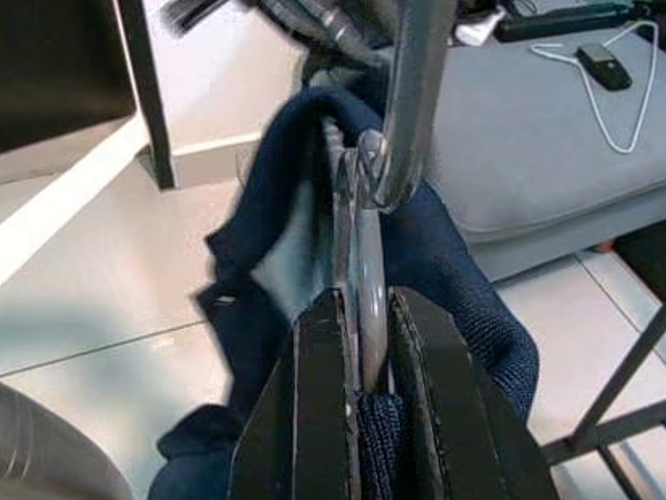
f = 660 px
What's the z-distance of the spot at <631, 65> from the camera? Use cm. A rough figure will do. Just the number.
101

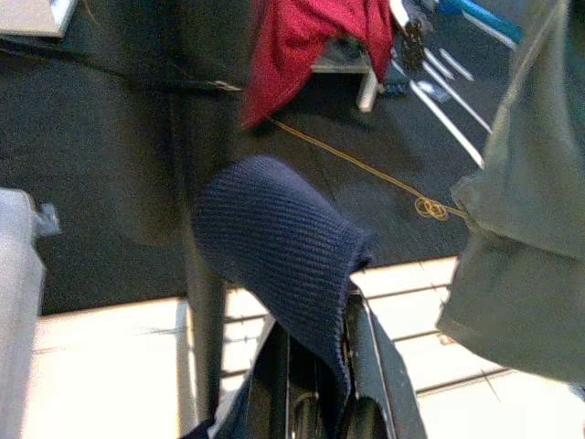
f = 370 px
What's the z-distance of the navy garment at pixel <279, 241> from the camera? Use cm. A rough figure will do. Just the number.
7

